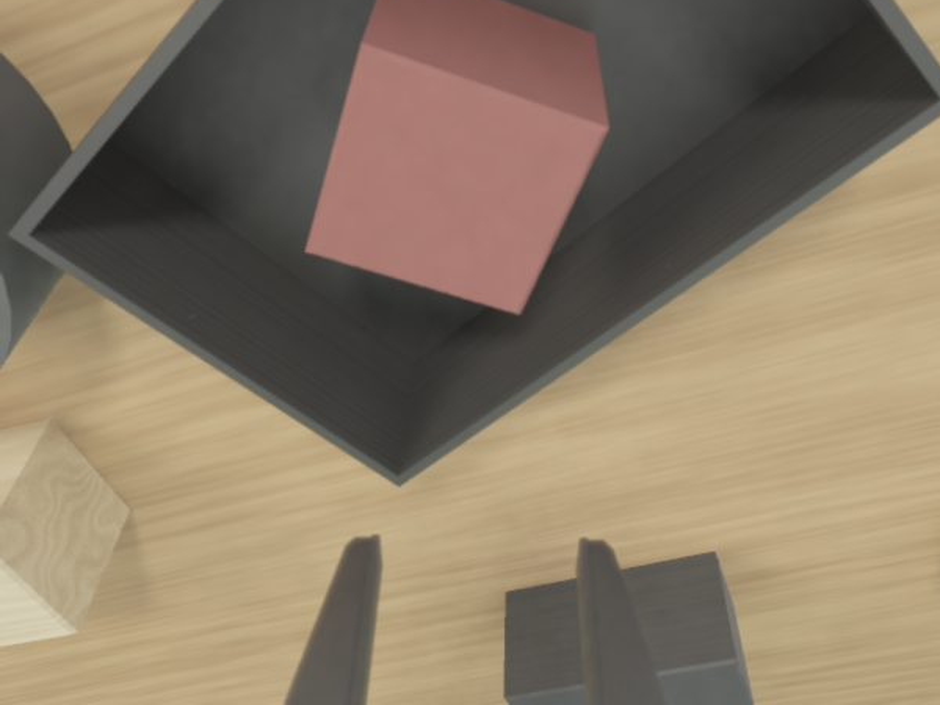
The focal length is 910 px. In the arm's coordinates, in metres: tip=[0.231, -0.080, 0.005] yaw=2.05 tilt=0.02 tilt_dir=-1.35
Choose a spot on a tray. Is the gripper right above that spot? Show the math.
Tray: at (655, 212)
Going straight down, the gripper lands at: (497, 166)
Error right in the picture ≈ 0.040 m
Error up in the picture ≈ -0.031 m
Picture right, in the arm's axes = (cos(yaw), sin(yaw)) = (cos(2.05), sin(2.05)) = (-0.461, 0.887)
Picture up, in the arm's axes = (-sin(yaw), cos(yaw)) = (-0.887, -0.461)
Move = error right * picture right + error up * picture up = 0.040 * (-0.461, 0.887) + (-0.031) * (-0.887, -0.461) = (0.009, 0.050) m
Goal = tip + move = (0.231, -0.080) + (0.009, 0.050) = (0.240, -0.030) m
Length of the move = sqrt(0.009^2 + 0.050^2) = 0.051 m
Lined up (within 0.02 m)? 0.051 >= 0.02, so no
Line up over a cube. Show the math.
Cube: at (459, 141)
Going straight down, the gripper lands at: (497, 166)
Error right in the picture ≈ -0.008 m
Error up in the picture ≈ 0.005 m
Picture right, in the arm's axes = (cos(yaw), sin(yaw)) = (cos(2.05), sin(2.05)) = (-0.461, 0.887)
Picture up, in the arm's axes = (-sin(yaw), cos(yaw)) = (-0.887, -0.461)
Move = error right * picture right + error up * picture up = -0.008 * (-0.461, 0.887) + 0.005 * (-0.887, -0.461) = (-0.001, -0.009) m
Goal = tip + move = (0.231, -0.080) + (-0.001, -0.009) = (0.230, -0.089) m
Length of the move = sqrt((-0.001)^2 + (-0.009)^2) = 0.009 m
Lined up to begin with (within 0.02 m)? 0.009 < 0.02, so yes
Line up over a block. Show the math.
Block: at (669, 625)
Going straight down, the gripper lands at: (497, 166)
Error right in the picture ≈ 0.066 m
Error up in the picture ≈ -0.198 m
Picture right, in the arm's axes = (cos(yaw), sin(yaw)) = (cos(2.05), sin(2.05)) = (-0.461, 0.887)
Picture up, in the arm's axes = (-sin(yaw), cos(yaw)) = (-0.887, -0.461)
Move = error right * picture right + error up * picture up = 0.066 * (-0.461, 0.887) + (-0.198) * (-0.887, -0.461) = (0.145, 0.150) m
Goal = tip + move = (0.231, -0.080) + (0.145, 0.150) = (0.376, 0.070) m
Length of the move = sqrt(0.145^2 + 0.150^2) = 0.209 m
Lined up to begin with (within 0.02 m)? 0.209 >= 0.02, so no
